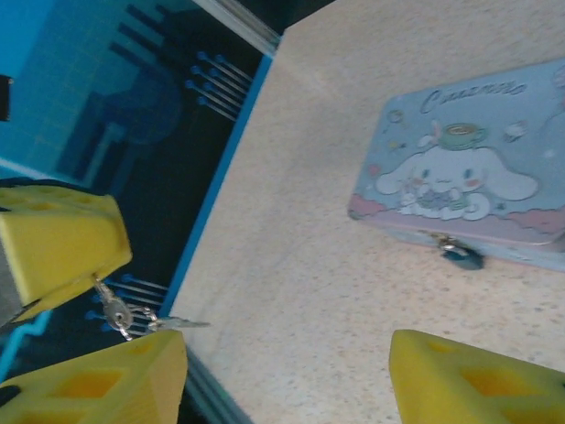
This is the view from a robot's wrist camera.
**I want to know how far the surface at (328,67) is from the camera. Use cm. Digits only.**
61.5

**How far from the camera would you say the surface at (458,72) is? Use cm. Digits only.**
39.4

**depth of the surface at (473,45)
Use cm. Digits only.**
39.0

**Range to the surface at (255,225)? Use cm. Digits only.**
60.7

**Between the surface at (525,268) and the surface at (70,107), which is at greater depth?**
surface at (70,107)

**Camera-to-surface at (428,211) range? Use cm. Digits only.**
27.2

